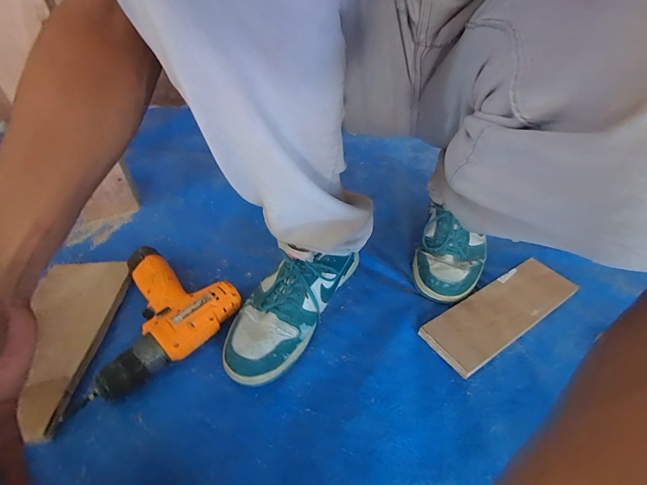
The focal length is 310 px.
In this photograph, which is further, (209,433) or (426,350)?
(426,350)

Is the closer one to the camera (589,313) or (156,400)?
(156,400)

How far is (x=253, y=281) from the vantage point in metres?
0.504

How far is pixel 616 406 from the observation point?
0.455ft

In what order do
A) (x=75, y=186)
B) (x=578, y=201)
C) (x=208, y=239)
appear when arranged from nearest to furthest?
(x=578, y=201), (x=75, y=186), (x=208, y=239)

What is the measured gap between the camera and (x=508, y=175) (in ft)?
0.488

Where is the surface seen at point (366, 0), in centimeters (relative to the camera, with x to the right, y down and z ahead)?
(3.3, -18.6, 23.7)

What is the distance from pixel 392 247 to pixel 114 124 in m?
0.438

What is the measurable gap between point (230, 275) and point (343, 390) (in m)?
0.259

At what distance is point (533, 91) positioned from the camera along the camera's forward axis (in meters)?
0.118

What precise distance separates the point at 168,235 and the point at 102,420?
32.9cm

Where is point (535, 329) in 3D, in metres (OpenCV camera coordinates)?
(0.300, 0.123, 0.436)

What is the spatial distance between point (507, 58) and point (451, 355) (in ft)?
1.127

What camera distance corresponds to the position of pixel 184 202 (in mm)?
674

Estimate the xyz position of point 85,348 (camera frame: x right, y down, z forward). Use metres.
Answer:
(-0.307, 0.137, 0.398)

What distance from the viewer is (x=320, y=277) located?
414 millimetres

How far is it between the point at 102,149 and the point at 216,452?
1.049ft

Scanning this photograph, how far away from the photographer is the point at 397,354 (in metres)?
0.406

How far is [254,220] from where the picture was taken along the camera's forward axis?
61.6 cm

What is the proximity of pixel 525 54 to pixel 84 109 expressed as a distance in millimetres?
297

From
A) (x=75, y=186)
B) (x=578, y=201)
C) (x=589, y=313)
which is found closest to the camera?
(x=578, y=201)

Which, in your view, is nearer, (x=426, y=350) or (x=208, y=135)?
(x=208, y=135)

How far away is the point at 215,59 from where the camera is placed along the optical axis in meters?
0.174
